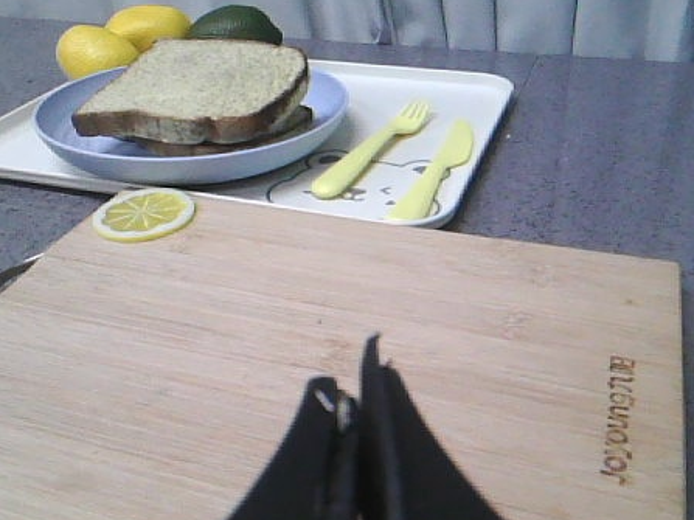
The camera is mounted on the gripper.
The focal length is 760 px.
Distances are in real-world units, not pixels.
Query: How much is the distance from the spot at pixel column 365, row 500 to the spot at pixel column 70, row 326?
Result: 298 millimeters.
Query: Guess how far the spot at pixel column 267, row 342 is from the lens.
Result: 348 millimeters.
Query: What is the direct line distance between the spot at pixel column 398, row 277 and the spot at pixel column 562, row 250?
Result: 89 millimeters.
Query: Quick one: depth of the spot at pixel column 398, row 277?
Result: 387 millimeters.
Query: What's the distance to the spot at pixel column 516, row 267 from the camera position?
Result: 388 millimeters.
